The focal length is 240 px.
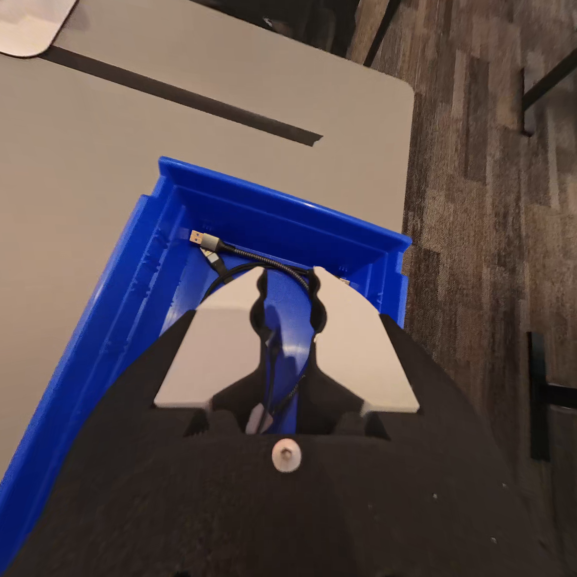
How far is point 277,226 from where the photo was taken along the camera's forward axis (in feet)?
0.758

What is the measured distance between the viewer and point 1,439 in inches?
8.23

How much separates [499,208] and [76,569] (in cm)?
188.0

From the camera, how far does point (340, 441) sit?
52 mm

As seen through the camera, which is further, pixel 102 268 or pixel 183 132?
pixel 183 132

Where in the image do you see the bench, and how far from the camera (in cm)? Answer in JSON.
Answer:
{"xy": [93, 140], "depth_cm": 28.2}

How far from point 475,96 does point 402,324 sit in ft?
7.036

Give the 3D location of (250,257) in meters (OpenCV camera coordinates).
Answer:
(-0.043, -0.035, 0.275)

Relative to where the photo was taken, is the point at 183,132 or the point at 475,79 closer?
the point at 183,132

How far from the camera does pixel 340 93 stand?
36.5 centimetres

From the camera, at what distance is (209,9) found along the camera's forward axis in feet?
1.165

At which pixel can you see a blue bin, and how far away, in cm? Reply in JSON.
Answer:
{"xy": [281, 203], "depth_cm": 19.9}

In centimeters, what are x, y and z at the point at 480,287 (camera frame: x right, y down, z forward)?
(98.2, -0.7, 123.5)

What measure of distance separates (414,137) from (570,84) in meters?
1.486

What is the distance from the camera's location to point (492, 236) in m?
1.319

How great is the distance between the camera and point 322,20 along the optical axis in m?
1.361

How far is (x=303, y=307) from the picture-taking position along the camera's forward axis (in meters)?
0.280

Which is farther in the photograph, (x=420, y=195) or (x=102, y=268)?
(x=420, y=195)

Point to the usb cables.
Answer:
[218, 246]

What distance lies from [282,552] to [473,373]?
56.29 inches
